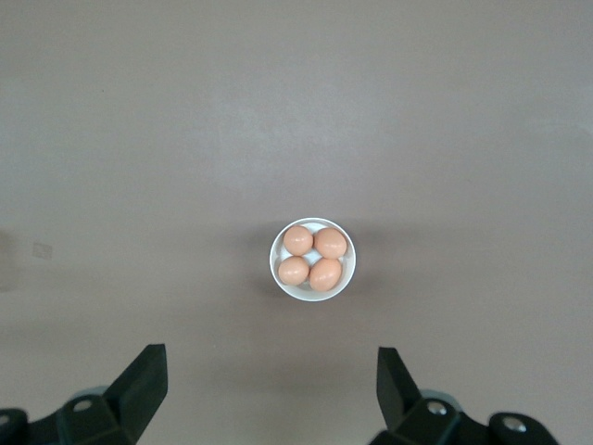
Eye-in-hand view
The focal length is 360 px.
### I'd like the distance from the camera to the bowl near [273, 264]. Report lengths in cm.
About 50.8 cm.

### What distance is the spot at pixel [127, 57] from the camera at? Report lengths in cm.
About 51.0 cm.

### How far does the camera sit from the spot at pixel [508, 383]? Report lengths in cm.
About 57.2 cm.

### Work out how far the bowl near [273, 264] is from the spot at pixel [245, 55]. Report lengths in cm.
About 30.1 cm.

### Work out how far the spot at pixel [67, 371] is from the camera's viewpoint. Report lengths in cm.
About 57.6 cm.

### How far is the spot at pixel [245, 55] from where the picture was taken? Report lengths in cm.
About 50.8 cm.

